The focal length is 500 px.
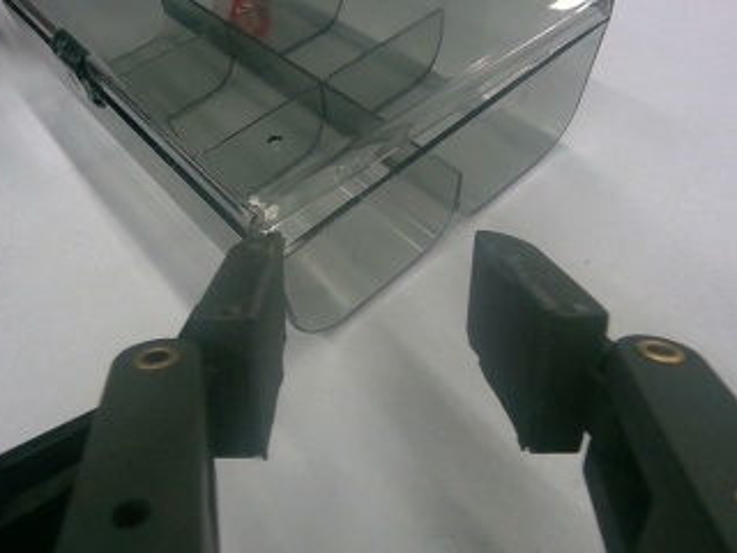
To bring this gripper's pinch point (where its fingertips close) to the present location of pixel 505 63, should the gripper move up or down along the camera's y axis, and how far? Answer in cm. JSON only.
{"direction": "up", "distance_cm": 6.0}

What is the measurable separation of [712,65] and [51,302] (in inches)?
10.07

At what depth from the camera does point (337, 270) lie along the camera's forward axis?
0.12 m

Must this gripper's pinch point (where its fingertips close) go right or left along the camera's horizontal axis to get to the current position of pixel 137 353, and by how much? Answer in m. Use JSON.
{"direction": "left", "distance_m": 0.036}

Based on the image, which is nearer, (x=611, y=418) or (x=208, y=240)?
(x=611, y=418)

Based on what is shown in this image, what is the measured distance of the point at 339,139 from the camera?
17.8 centimetres

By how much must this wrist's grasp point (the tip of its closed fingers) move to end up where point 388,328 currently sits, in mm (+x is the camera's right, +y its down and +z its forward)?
(2, 8, 30)

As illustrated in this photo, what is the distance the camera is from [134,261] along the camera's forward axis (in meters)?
0.16

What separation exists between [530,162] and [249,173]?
9.6 centimetres

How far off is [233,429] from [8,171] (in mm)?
181

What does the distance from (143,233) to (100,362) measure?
4.8 centimetres

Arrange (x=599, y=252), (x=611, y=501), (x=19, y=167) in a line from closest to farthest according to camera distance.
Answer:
1. (x=611, y=501)
2. (x=599, y=252)
3. (x=19, y=167)

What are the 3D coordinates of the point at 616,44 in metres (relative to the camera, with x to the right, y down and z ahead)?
(0.103, -0.097, 0.213)

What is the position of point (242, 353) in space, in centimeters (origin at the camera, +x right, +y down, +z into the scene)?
(-1.8, 1.1, 7.1)

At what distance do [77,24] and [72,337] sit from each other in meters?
0.15

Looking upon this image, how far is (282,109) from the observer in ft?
0.64

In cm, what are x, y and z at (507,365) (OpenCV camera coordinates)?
(2.3, 1.5, 8.6)

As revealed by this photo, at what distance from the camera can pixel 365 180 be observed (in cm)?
11.1

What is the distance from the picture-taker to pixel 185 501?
4.8 centimetres

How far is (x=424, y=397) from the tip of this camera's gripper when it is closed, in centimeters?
3.2

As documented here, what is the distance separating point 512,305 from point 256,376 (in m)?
0.04

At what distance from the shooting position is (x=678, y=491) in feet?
0.17

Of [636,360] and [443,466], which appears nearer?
[636,360]

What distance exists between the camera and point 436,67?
0.20 meters

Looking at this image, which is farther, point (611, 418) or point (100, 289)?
point (100, 289)

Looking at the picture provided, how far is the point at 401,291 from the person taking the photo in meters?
0.15

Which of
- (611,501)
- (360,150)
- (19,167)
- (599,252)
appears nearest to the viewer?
(611,501)
